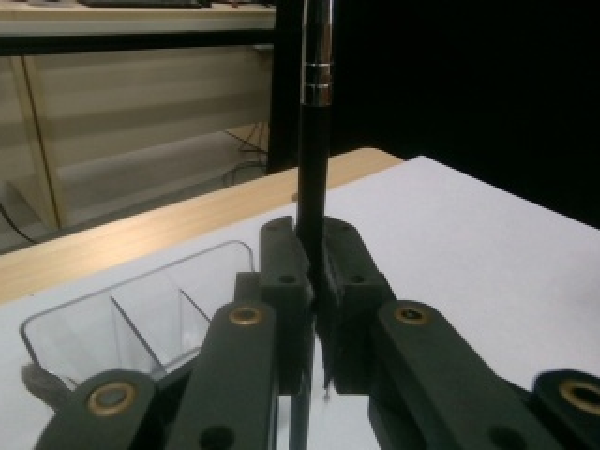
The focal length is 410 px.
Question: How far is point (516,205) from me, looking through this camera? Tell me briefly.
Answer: Measured from the camera, point (516,205) is 23.2 inches away.

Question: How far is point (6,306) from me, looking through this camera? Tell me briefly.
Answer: Measured from the camera, point (6,306) is 11.8 inches away.

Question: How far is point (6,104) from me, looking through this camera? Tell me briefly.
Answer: Measured from the camera, point (6,104) is 44.4 inches away.

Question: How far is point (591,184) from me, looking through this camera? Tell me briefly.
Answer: Measured from the camera, point (591,184) is 37.3 inches away.

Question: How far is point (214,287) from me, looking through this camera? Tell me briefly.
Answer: Measured from the camera, point (214,287) is 10.0 inches away.

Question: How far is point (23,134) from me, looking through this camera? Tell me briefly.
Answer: Measured from the camera, point (23,134) is 47.2 inches away.

